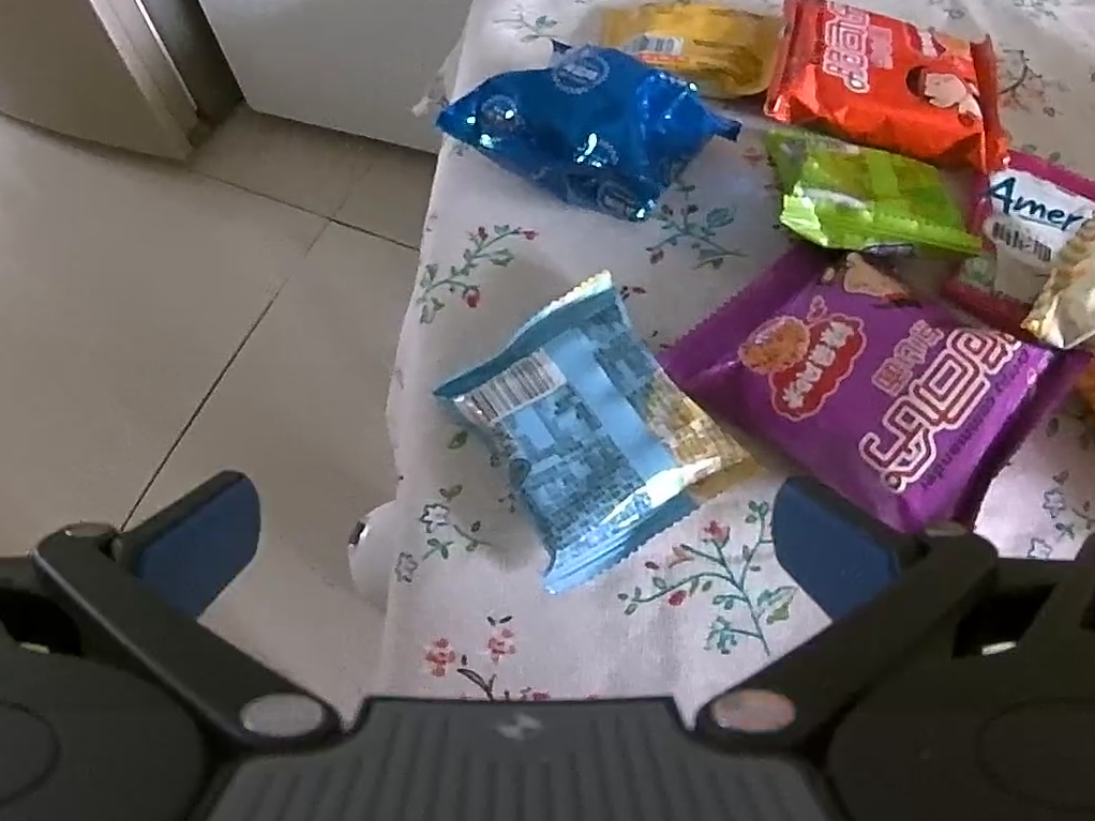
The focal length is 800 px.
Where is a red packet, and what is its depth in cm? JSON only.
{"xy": [881, 82], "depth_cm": 28.7}
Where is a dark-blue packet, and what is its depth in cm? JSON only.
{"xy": [601, 131], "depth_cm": 26.0}
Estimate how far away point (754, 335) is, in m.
0.23
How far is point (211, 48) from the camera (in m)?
0.72
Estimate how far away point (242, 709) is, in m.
0.06
